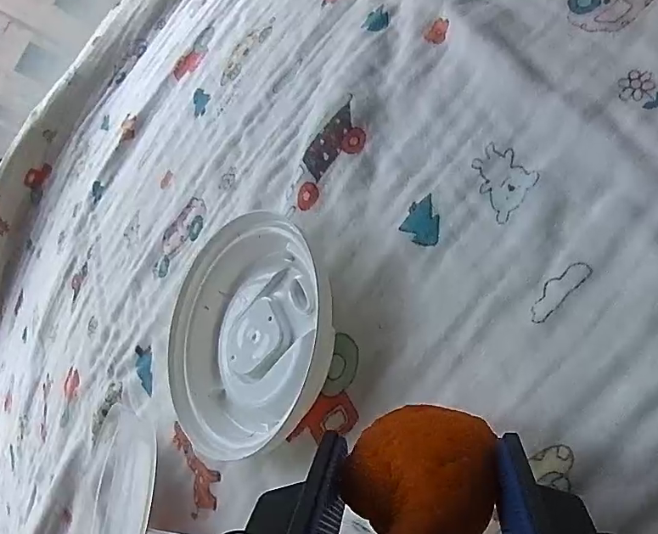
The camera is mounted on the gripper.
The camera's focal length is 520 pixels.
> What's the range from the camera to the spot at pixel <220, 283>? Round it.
The depth is 9in.
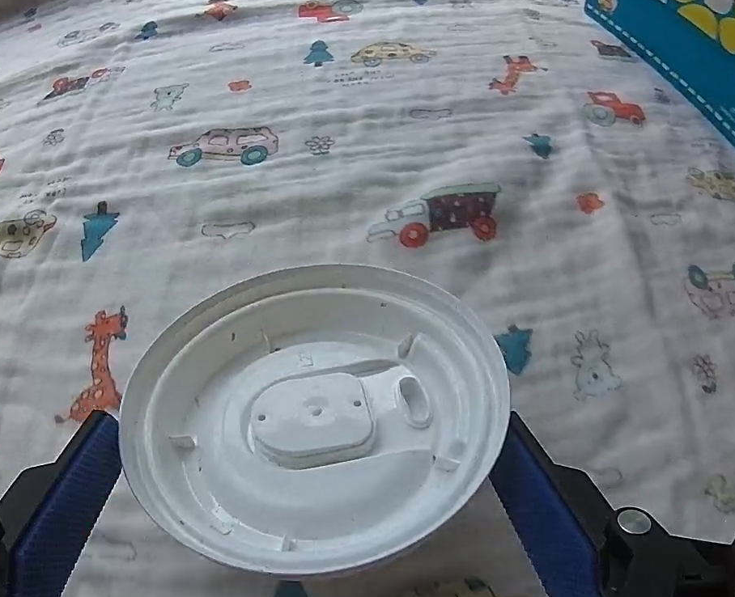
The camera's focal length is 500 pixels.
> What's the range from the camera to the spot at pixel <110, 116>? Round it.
The depth is 10in.
